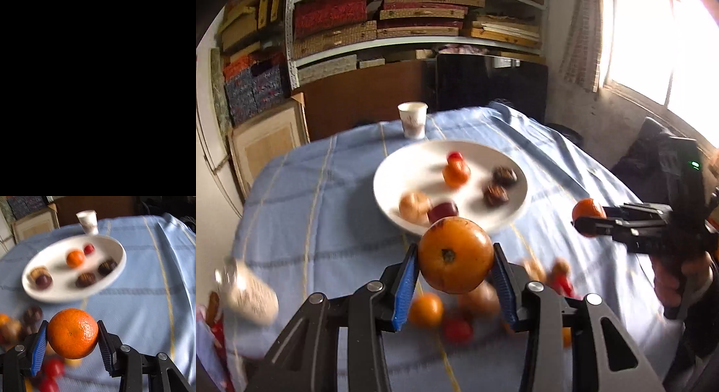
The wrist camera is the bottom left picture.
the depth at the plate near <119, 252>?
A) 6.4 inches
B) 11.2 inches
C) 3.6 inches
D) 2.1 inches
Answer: B
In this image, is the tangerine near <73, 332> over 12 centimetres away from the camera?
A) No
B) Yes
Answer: A
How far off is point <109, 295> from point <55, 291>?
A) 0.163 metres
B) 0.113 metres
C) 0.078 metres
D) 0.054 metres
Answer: B
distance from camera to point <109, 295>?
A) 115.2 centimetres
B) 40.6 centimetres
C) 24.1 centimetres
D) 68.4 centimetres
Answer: C
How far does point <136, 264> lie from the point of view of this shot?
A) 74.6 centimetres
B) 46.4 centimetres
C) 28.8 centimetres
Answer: C
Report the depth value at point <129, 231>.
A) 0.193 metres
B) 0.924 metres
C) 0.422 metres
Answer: C
